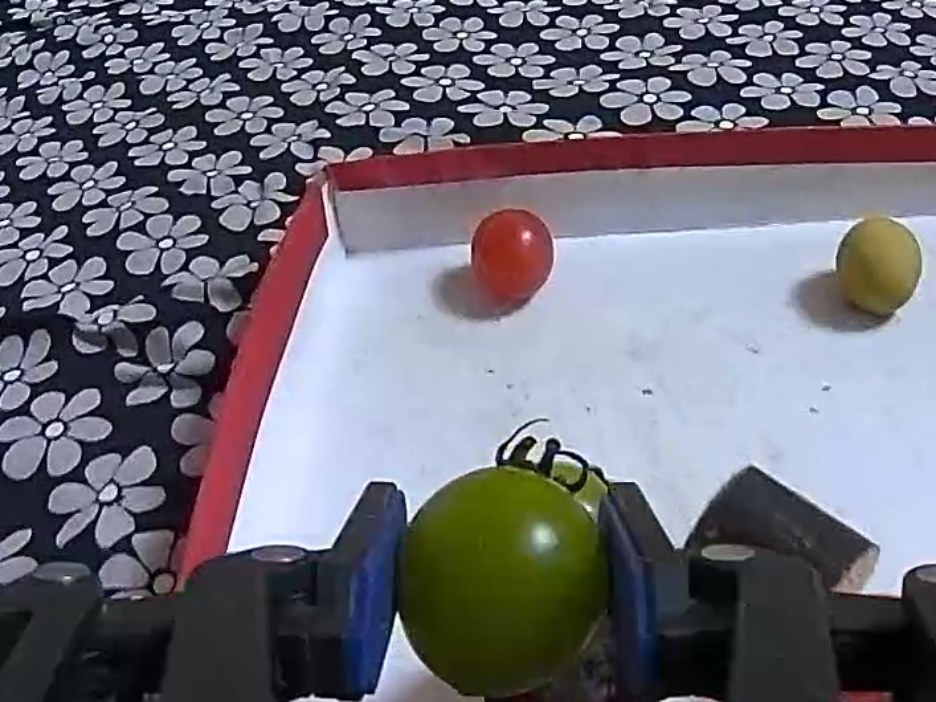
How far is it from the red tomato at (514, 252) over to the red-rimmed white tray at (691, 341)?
around 0.059 m
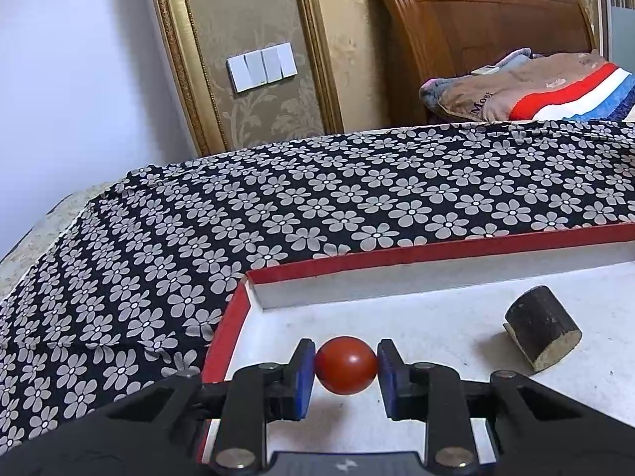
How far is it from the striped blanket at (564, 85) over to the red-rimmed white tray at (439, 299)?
around 1.217 m
